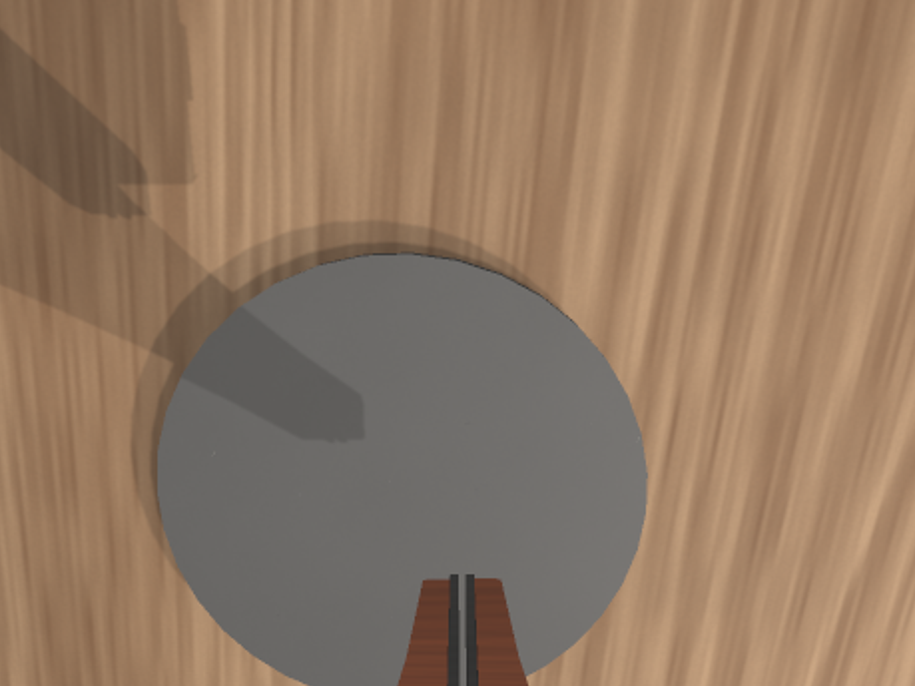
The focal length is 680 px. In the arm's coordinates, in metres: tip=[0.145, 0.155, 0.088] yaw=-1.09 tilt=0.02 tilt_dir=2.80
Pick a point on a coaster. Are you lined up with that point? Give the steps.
Coaster: at (397, 467)
Where the gripper would land: (463, 493)
Offset right in the image ≈ -0.012 m
Offset up in the image ≈ 0.005 m
Image right, in the arm's axes = (cos(yaw), sin(yaw)) = (cos(-1.09), sin(-1.09)) = (0.462, -0.887)
Image up, in the arm's axes = (-sin(yaw), cos(yaw)) = (0.887, 0.462)
Move = offset right * image right + offset up * image up = -0.012 * (0.462, -0.887) + 0.005 * (0.887, 0.462) = (-0.001, 0.013) m
Target = tip + move = (0.145, 0.155) + (-0.001, 0.013) = (0.144, 0.168) m
Length of the move = sqrt((-0.001)^2 + 0.013^2) = 0.013 m
Lined up (within 0.02 m)? 0.013 < 0.02, so yes
